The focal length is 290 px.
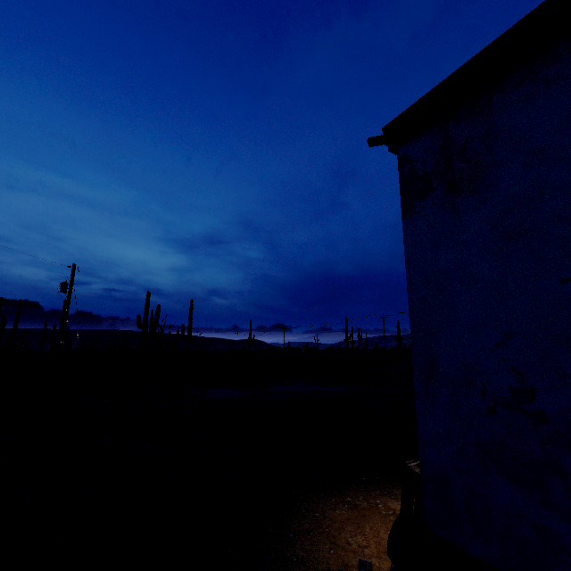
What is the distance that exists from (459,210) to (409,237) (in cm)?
45

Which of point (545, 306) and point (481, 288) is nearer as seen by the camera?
point (545, 306)

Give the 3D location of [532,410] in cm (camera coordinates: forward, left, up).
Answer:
(167, -145, -73)

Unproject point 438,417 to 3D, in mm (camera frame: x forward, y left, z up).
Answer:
(2135, -1144, -991)

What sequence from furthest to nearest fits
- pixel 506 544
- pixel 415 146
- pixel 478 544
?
pixel 415 146 → pixel 478 544 → pixel 506 544

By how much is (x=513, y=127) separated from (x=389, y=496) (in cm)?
486

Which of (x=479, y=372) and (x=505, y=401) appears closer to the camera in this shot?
(x=505, y=401)

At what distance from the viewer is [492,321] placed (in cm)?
190

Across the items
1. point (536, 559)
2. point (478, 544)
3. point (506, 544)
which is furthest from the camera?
point (478, 544)

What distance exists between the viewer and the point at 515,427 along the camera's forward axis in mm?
1733

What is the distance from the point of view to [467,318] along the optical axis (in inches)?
80.3

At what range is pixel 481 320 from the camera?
1.96 m

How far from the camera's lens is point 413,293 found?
243 cm

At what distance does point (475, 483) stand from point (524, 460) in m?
0.37

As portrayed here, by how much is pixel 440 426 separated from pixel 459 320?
2.61 feet

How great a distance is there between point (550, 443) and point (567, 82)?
2102 millimetres

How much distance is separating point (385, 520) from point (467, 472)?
8.21 feet

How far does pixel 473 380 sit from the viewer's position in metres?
1.96

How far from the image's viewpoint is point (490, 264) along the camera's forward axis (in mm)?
1948

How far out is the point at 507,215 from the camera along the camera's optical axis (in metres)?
1.89

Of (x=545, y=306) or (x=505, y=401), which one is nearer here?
(x=545, y=306)

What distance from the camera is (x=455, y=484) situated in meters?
1.99

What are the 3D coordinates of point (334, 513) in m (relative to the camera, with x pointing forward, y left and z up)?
(3.79, -0.65, -3.03)
